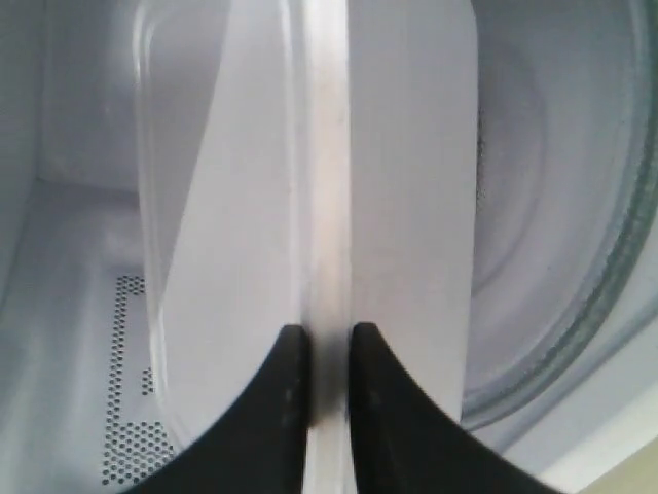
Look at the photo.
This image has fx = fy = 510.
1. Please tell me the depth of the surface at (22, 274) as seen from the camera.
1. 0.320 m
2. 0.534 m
1. 0.320 m
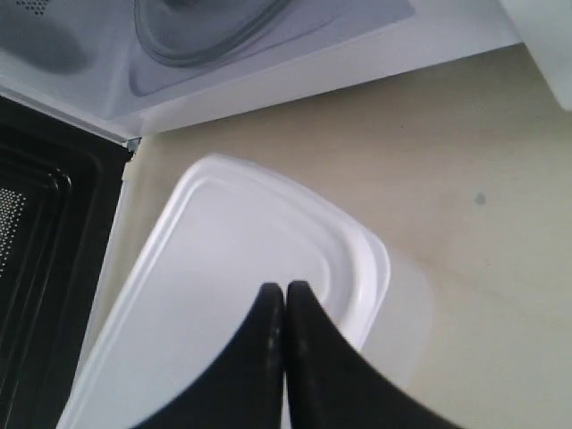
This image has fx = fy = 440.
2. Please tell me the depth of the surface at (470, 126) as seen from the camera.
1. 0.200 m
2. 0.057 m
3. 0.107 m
1. 0.200 m
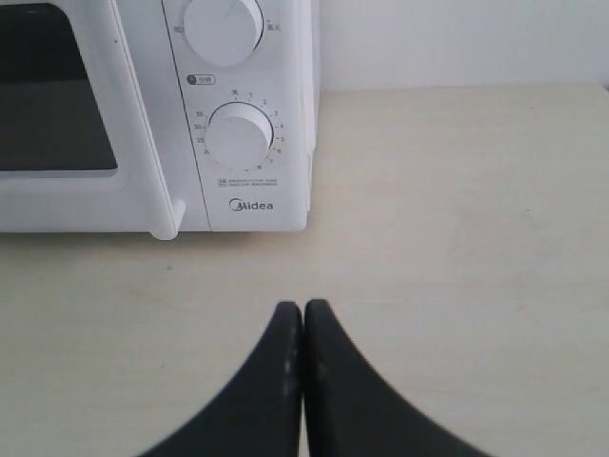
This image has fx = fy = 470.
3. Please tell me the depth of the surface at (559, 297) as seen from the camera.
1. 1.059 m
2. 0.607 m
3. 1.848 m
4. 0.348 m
4. 0.348 m
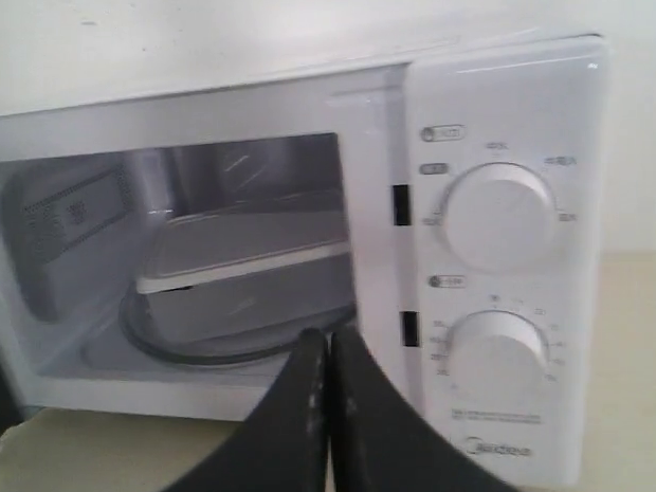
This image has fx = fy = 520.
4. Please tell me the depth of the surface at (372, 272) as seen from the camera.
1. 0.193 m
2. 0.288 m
2. 0.288 m
